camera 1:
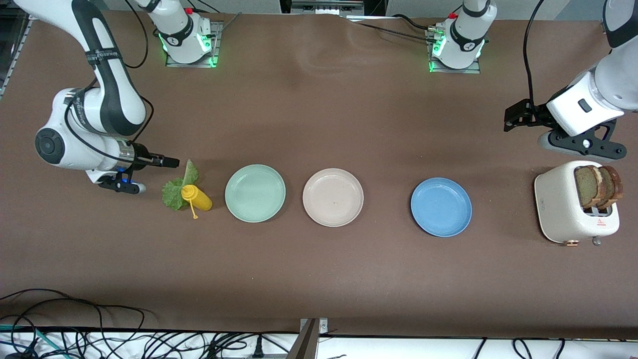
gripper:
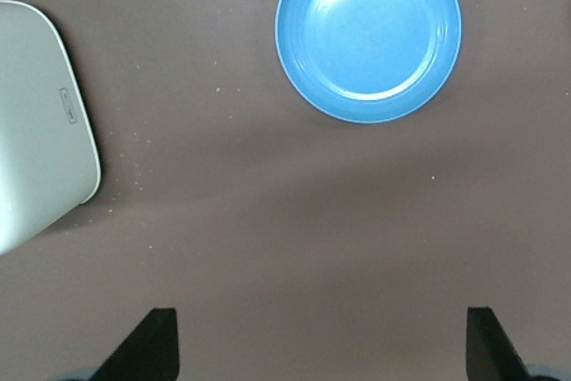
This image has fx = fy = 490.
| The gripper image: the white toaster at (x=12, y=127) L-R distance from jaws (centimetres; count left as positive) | +28.8 |
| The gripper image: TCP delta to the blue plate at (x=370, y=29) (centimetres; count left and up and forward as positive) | -2.7, +14.0, +38.6 |
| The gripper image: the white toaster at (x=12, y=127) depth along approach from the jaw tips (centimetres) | 26.1 |
